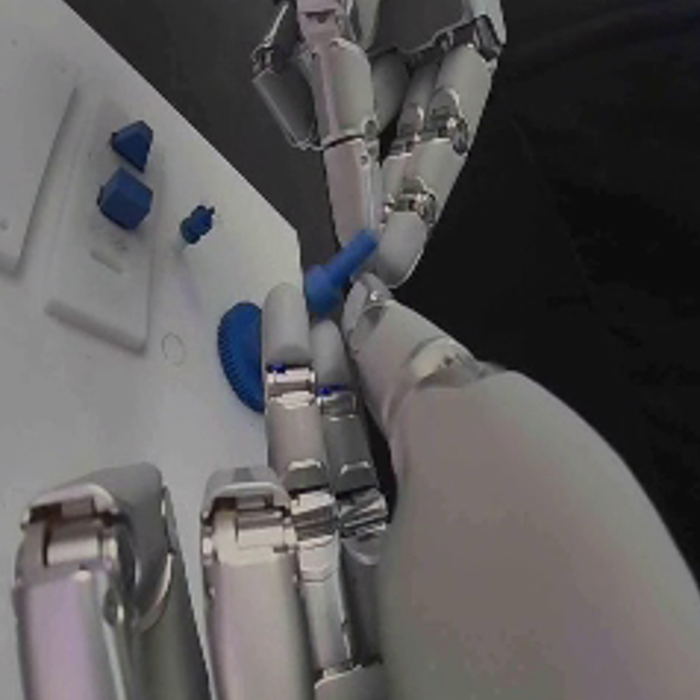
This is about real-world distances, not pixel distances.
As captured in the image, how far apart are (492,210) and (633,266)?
26.0 cm

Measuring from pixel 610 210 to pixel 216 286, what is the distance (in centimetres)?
58.5

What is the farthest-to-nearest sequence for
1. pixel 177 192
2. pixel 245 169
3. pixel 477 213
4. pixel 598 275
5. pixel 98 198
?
pixel 477 213 → pixel 598 275 → pixel 245 169 → pixel 177 192 → pixel 98 198

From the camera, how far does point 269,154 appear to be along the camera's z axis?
0.399 metres

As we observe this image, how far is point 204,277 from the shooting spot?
249mm

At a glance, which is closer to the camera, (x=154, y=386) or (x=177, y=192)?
(x=154, y=386)

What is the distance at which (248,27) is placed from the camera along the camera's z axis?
1.464 feet

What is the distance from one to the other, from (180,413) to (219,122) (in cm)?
23.0

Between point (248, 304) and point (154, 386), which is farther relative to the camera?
point (248, 304)

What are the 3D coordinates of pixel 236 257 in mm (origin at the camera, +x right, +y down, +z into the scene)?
(-83, -55, 286)

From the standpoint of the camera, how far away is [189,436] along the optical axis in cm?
19.7

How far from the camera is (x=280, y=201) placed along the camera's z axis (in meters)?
0.391

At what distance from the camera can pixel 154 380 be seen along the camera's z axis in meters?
0.190

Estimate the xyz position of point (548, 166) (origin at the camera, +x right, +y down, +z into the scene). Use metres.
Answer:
(0.340, -0.276, 0.625)

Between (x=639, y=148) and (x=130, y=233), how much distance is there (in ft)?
2.387

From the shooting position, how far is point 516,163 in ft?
2.192

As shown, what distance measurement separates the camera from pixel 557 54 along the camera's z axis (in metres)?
0.717

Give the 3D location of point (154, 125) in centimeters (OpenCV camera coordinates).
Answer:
(-13.3, -12.2, 24.1)

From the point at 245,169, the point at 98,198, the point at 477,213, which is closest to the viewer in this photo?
the point at 98,198

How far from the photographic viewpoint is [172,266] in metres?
0.225

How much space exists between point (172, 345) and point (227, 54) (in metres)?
0.300

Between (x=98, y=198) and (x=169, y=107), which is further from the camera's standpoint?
(x=169, y=107)

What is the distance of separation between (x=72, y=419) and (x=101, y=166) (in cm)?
11.1
